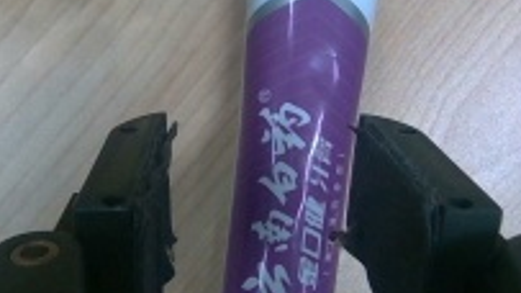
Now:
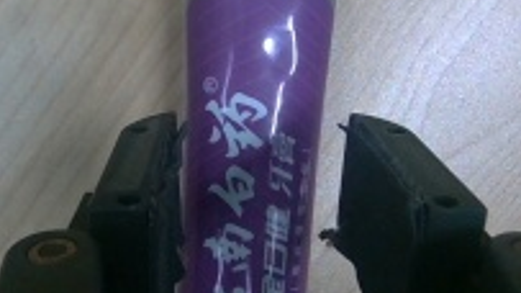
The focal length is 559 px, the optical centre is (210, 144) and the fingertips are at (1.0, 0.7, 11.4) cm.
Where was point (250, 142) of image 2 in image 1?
[295, 143]
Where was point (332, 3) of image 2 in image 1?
[366, 37]
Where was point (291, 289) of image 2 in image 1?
[324, 272]
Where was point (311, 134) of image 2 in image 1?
[345, 141]
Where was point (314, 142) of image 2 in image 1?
[347, 148]
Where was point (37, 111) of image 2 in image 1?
[113, 118]
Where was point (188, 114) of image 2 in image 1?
[243, 119]
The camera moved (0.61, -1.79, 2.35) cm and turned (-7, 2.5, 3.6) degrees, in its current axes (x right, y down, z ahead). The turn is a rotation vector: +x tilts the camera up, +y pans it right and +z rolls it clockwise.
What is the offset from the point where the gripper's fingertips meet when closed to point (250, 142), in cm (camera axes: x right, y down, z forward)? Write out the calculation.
In image 1: (295, 143)
Lens distortion: small
Corrected for the turn = (295, 143) rotated by (7, -2.5, -3.6) degrees = (268, 70)
Disparity in y = 70 - 142 = -72 px
Pixels from centre = 70 - 144 = -74 px
Depth = (focal length * move down - pixels from centre * move ahead) / disparity = (559 * (-1.79) - (-74) * 2.35) / (-72) = (-1000.61 - (-173.9)) / (-72) = -826.71 / (-72) = 11.5 cm
Right of the camera = (x - centre x) * depth / focal length = (250 - 210) * 11.5 / 559 = 0.8 cm
Down from the camera = (y - centre y) * depth / focal length = (142 - 144) * 11.5 / 559 = 0.0 cm
Offset = (right, down, depth) - fingertips = (0.8, 0.0, 11.5) - (1.0, 0.7, 11.4) = (-0.2, -0.7, 0.1) cm
Between the fingers? yes
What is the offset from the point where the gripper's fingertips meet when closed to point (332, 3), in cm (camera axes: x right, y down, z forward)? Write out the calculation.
In image 1: (366, 37)
Lens distortion: small
Corrected for the turn = (366, 37) rotated by (7, -2.5, -3.6) degrees = (335, -43)
Disparity in y = -43 - 3 = -46 px
Pixels from centre = -43 - 144 = -187 px
Depth = (focal length * move down - pixels from centre * move ahead) / disparity = (559 * (-1.79) - (-187) * 2.35) / (-46) = (-1000.61 - (-439.45)) / (-46) = -561.16 / (-46) = 12.2 cm
Right of the camera = (x - centre x) * depth / focal length = (332 - 210) * 12.2 / 559 = 2.7 cm
Down from the camera = (y - centre y) * depth / focal length = (3 - 144) * 12.2 / 559 = -3.1 cm
Offset = (right, down, depth) - fingertips = (2.7, -3.1, 12.2) - (1.0, 0.7, 11.4) = (1.7, -3.8, 0.8) cm
Between the fingers? no
